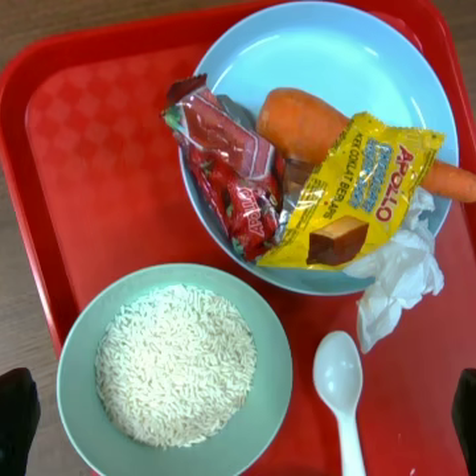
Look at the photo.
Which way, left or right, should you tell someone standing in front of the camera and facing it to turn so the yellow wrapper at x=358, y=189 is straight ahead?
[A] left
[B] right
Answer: A
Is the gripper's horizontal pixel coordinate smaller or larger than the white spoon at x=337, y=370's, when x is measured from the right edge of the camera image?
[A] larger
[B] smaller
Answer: A
